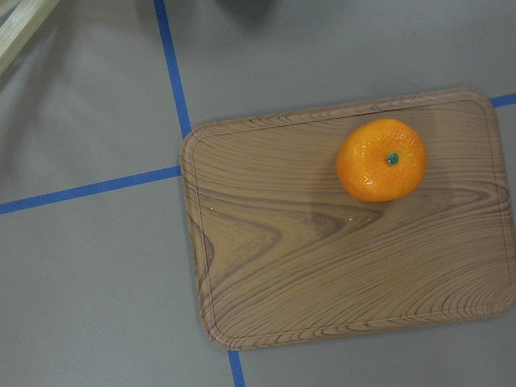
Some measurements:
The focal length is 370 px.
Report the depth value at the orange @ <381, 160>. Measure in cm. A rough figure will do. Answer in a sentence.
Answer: Seen from the camera, the orange @ <381, 160> lies at a depth of 31 cm.
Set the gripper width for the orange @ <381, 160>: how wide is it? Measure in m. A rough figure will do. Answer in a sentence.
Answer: The physical width of the orange @ <381, 160> comes out to 0.07 m.
